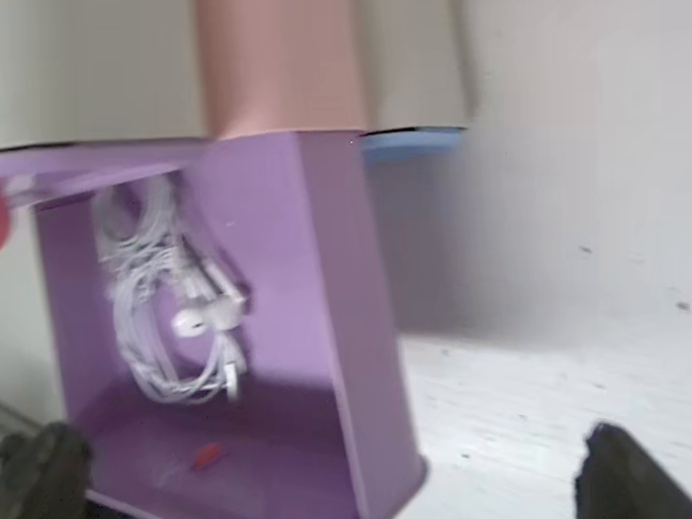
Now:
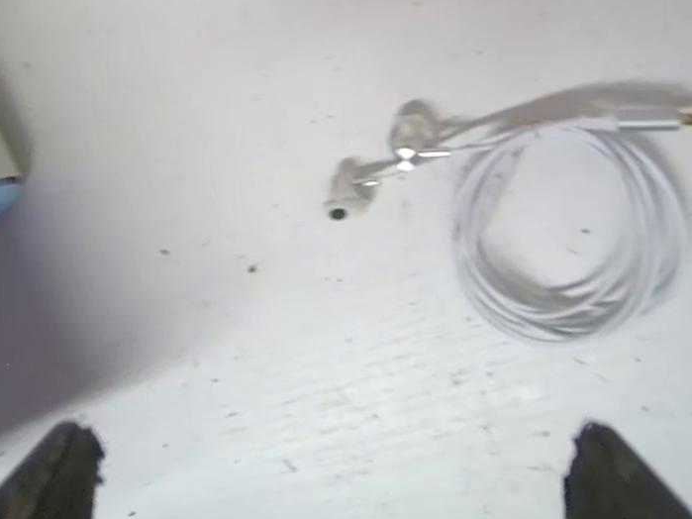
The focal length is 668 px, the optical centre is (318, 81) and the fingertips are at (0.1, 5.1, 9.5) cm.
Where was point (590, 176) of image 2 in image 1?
out of view
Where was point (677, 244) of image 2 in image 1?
out of view
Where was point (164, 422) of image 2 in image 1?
[528, 396]
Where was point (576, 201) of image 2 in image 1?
out of view
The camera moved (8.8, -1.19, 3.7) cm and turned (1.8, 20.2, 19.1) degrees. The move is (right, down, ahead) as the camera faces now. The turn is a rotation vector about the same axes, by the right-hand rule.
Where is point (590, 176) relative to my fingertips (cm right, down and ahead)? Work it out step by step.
In image 1: out of view, so can't triangulate
Estimated depth ≈ 20.1 cm
Right of the camera ≈ 8.2 cm
Down from the camera ≈ 2.7 cm
Offset = (right, down, depth) - fingertips = (8.2, 2.7, 20.1) - (0.1, 5.1, 9.5) = (8.1, -2.4, 10.6) cm
Would closing now pinch that exact spot? no
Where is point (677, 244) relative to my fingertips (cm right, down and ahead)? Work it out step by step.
In image 1: out of view, so can't triangulate
Estimated depth ≈ 19.4 cm
Right of the camera ≈ 10.4 cm
Down from the camera ≈ 4.4 cm
Offset = (right, down, depth) - fingertips = (10.4, 4.4, 19.4) - (0.1, 5.1, 9.5) = (10.3, -0.7, 9.9) cm
Would closing now pinch that exact spot? no
